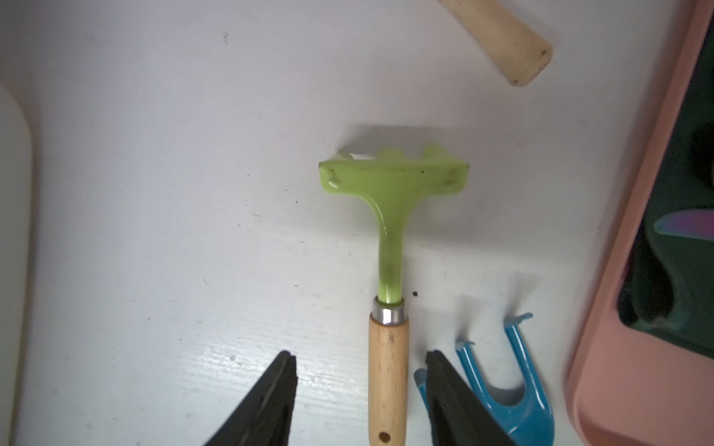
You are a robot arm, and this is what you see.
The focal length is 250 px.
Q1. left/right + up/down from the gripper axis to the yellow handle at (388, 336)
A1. right by 1.6 cm; down by 2.3 cm

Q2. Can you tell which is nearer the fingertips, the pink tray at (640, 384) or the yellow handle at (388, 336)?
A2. the yellow handle

